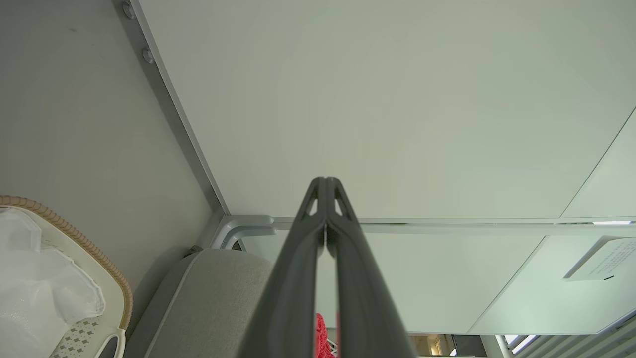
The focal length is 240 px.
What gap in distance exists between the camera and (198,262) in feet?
2.316

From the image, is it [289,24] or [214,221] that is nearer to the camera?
[289,24]

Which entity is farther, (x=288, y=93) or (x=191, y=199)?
(x=191, y=199)

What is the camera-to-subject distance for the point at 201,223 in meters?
0.873

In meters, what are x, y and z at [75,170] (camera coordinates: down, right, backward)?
(-0.037, -0.489, -0.454)

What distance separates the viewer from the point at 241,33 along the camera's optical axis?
53.2cm

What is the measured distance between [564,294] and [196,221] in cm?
166.4

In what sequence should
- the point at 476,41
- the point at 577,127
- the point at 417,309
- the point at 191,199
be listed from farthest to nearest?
the point at 417,309, the point at 191,199, the point at 577,127, the point at 476,41

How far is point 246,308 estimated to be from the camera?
0.579m

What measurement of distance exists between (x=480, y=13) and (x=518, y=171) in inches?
18.20

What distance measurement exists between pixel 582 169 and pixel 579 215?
21.0 centimetres

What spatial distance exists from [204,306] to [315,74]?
24.90 inches

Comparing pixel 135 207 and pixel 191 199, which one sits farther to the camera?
pixel 191 199

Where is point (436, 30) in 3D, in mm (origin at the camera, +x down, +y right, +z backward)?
(-340, 251, -502)

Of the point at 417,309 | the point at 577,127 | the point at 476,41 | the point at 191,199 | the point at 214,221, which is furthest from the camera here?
the point at 417,309

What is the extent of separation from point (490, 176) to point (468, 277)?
53.4 cm

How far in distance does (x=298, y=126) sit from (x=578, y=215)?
98.2 centimetres

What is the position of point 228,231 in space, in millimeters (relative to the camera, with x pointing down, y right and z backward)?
(168, -355, -940)

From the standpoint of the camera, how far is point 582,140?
0.615 meters

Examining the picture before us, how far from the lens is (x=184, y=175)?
2.602 feet

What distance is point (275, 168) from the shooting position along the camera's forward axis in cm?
75.3

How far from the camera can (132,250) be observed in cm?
57.9

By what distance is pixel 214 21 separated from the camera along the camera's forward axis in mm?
519
